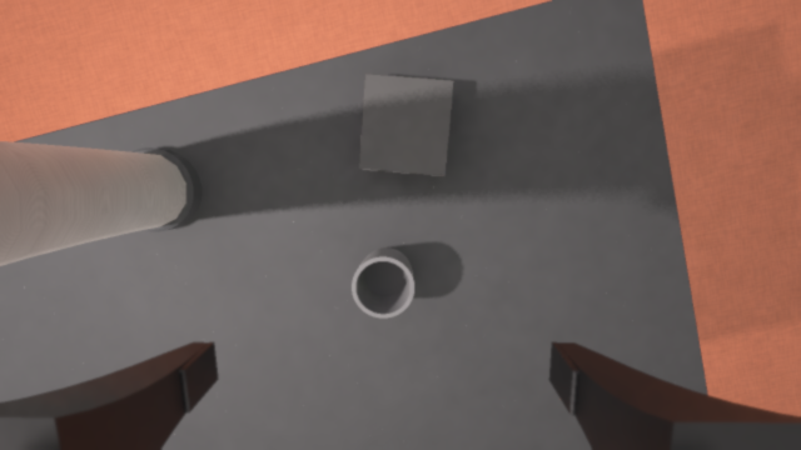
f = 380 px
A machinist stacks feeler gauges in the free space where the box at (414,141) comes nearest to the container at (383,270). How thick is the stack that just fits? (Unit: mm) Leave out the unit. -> 83
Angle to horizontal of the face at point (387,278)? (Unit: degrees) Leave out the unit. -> 0
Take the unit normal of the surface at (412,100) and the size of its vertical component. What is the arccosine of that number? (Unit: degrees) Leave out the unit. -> 0
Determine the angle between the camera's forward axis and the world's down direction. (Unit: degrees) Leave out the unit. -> 7
